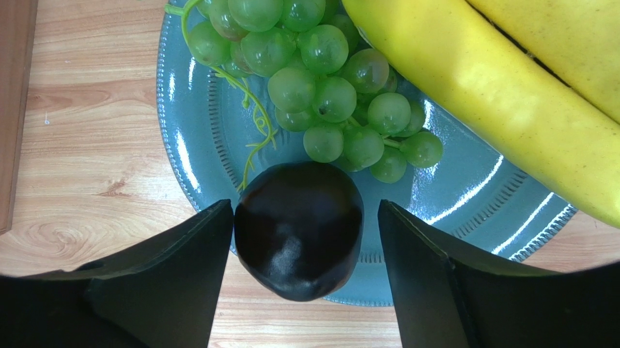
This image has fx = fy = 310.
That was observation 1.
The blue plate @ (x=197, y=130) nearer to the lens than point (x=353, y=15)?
nope

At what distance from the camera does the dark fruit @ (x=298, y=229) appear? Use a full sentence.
Seen from the camera, the dark fruit @ (x=298, y=229) lies at a depth of 12.4 centimeters.

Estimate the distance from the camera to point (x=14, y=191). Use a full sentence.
The scene depth at point (x=14, y=191) is 22.0 centimeters.

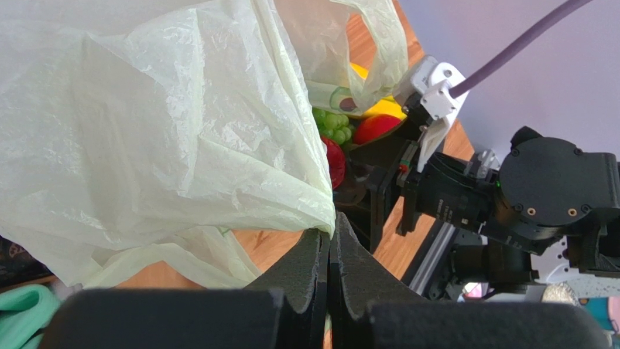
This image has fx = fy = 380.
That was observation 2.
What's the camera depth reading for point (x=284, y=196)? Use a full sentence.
The distance from the camera to point (x=284, y=196) is 12.0 centimeters.

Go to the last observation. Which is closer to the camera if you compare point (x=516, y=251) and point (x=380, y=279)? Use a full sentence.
Between point (x=516, y=251) and point (x=380, y=279), the one more in the foreground is point (x=380, y=279).

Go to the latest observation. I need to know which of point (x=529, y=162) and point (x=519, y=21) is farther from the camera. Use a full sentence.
Comparing point (x=529, y=162) with point (x=519, y=21), the object at greater depth is point (x=519, y=21).

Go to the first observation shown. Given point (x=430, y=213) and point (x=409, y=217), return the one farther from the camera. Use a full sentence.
Comparing how far point (x=430, y=213) and point (x=409, y=217) are from the camera, the farther is point (x=430, y=213).

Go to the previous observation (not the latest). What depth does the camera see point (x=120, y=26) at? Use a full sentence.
The distance from the camera to point (x=120, y=26) comes out to 17.6 centimeters.

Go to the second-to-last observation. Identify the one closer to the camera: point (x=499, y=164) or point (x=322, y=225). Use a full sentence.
Of point (x=499, y=164) and point (x=322, y=225), the shallower in depth is point (x=322, y=225).

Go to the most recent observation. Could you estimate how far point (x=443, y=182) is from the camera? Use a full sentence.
From the look of it, point (x=443, y=182) is 30.3 centimeters from the camera.

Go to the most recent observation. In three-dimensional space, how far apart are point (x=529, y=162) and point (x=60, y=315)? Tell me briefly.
Straight-line distance, point (x=529, y=162) to point (x=60, y=315): 25.0 centimeters.

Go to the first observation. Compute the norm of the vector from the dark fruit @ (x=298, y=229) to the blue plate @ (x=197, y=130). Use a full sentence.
The dark fruit @ (x=298, y=229) and the blue plate @ (x=197, y=130) are 8.6 centimeters apart.

